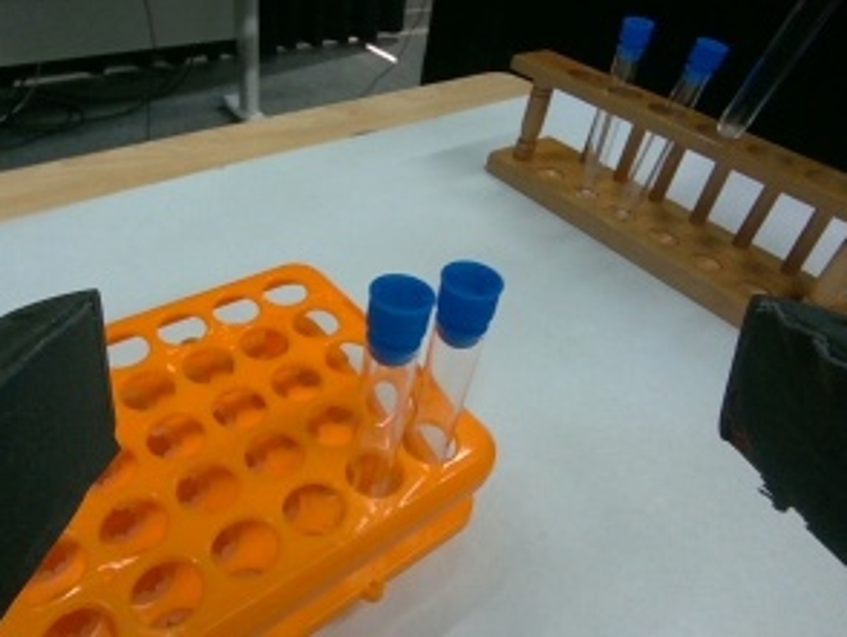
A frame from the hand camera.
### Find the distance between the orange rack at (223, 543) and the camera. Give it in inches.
Depth: 6.9 in.

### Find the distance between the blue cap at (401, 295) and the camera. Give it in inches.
Depth: 6.0 in.

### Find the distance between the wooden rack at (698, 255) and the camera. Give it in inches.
Depth: 14.7 in.

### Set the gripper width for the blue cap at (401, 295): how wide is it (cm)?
My estimate is 1.5 cm.

